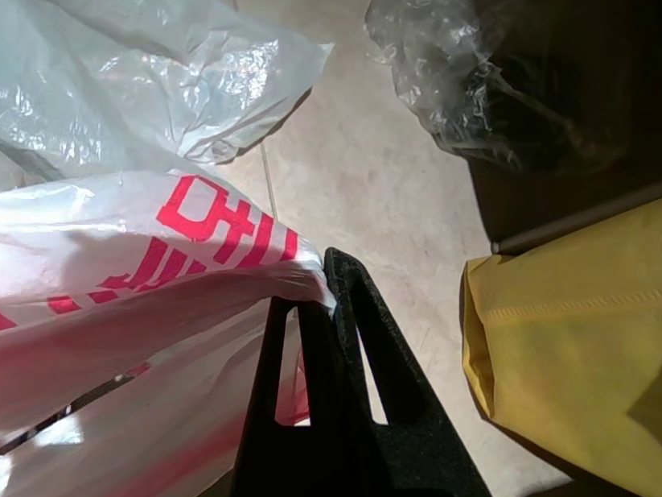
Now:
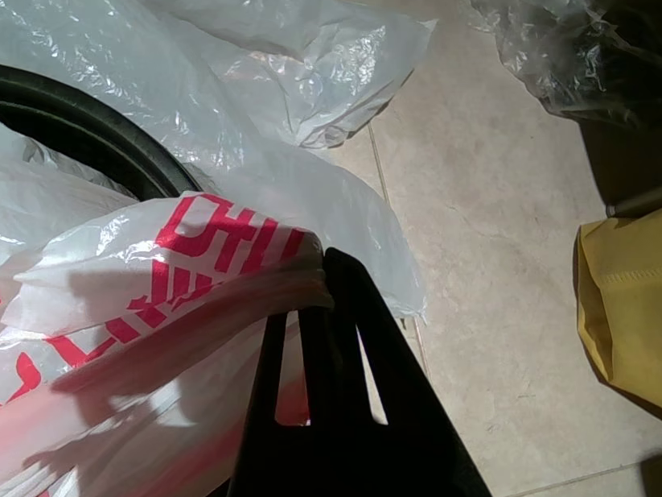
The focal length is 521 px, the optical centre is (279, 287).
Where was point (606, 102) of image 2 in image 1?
[491, 142]
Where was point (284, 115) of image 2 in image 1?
[166, 123]
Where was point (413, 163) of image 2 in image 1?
[306, 187]
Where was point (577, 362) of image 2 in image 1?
[461, 398]
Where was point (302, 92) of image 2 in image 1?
[186, 99]
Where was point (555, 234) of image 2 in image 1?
[443, 268]
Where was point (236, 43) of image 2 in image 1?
[113, 37]
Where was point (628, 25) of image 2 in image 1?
[511, 70]
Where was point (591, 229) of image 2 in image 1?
[477, 265]
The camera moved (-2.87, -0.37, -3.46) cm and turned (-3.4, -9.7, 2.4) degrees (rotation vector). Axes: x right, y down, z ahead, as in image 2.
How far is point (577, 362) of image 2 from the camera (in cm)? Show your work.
In image 1: (461, 398)
Lens distortion: small
With the camera's turn undone = (461, 398) rotated by (3.4, 9.7, -2.4) degrees = (569, 363)
Disparity in x = 569 - 577 = -8 px, too small to triangulate
Depth ≈ 48.8 cm
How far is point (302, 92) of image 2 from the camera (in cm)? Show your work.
In image 1: (186, 99)
Lens distortion: small
With the camera's turn undone = (186, 99) rotated by (3.4, 9.7, -2.4) degrees = (266, 69)
Disparity in x = 266 - 302 = -36 px
Pixels from centre = 266 - 279 = -13 px
Depth = (focal length · move right - pixels from centre · move ahead) / disparity = (521 · (-2.87) - (-13) · (-3.46)) / (-36) = (-1495.27 - 44.98) / (-36) = -1540.25 / (-36) = 42.8 cm
